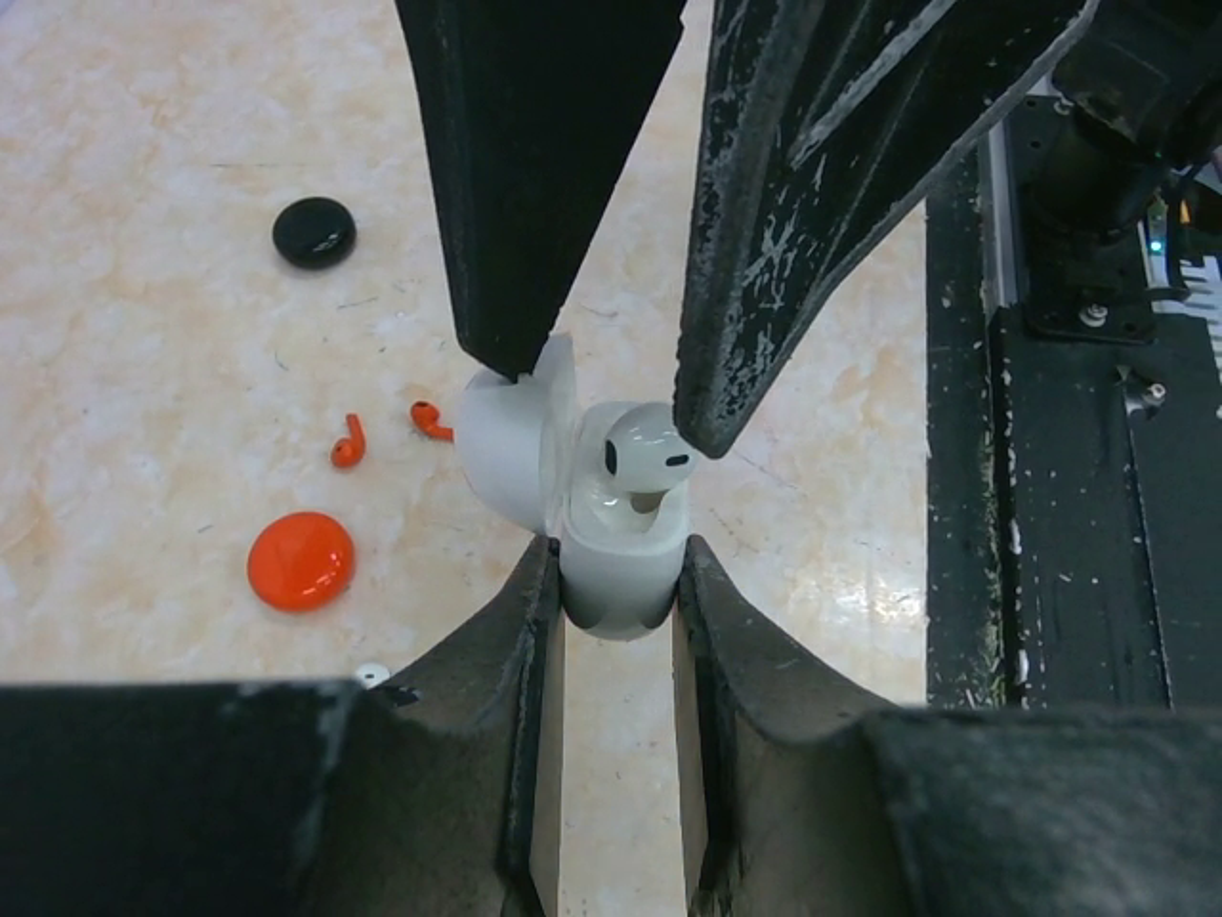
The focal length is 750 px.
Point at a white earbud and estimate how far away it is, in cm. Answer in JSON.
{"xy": [646, 457], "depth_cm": 11.7}
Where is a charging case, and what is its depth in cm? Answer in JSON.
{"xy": [527, 453], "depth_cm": 11.1}
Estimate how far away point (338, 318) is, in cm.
43.6
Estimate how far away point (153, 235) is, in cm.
46.8
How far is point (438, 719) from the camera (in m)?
0.07
